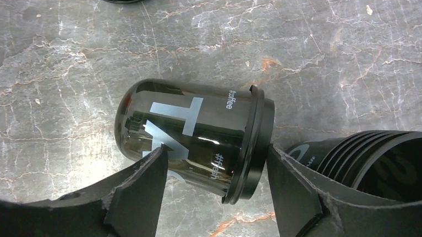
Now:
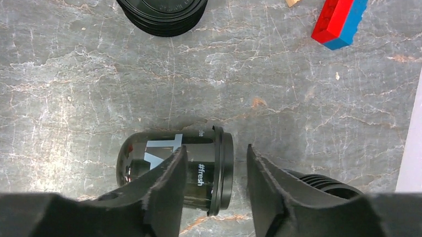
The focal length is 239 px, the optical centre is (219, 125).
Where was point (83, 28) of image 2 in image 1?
[39, 15]
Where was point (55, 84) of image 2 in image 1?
[18, 87]
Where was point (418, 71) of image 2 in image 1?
out of view
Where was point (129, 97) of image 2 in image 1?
[107, 86]
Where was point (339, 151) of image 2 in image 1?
[392, 107]
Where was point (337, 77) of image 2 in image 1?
[369, 12]
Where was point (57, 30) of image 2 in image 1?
[9, 23]
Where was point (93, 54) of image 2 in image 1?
[55, 43]
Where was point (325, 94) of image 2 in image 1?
[358, 37]
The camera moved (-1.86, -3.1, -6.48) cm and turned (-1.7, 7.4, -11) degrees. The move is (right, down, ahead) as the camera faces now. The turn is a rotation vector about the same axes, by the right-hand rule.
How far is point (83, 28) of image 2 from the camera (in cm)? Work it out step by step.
In image 1: (39, 15)
Lens distortion: small
With the camera's turn undone = (39, 15) rotated by (1.7, -7.4, 11) degrees = (11, -47)
Disparity in y = -47 − 28 = -75 px
Pixels from centre = -47 − 125 = -172 px
Depth = (focal length × move down − pixels from centre × move ahead) / disparity = (239 × (-3.1) − (-172) × (-6.48)) / (-75) = (-740.9 − 1114.56) / (-75) = -1855.46 / (-75) = 24.7 cm
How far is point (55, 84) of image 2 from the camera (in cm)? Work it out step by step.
In image 1: (18, 87)
Lens distortion: small
With the camera's turn undone = (18, 87) rotated by (1.7, -7.4, 11) degrees = (-29, 28)
Disparity in x = -29 − 55 = -84 px
Pixels from centre = -29 − 219 = -248 px
Depth = (focal length × move right − pixels from centre × move ahead) / disparity = (239 × (-1.86) − (-248) × (-6.48)) / (-84) = (-444.54 − 1607.04) / (-84) = -2051.58 / (-84) = 24.4 cm
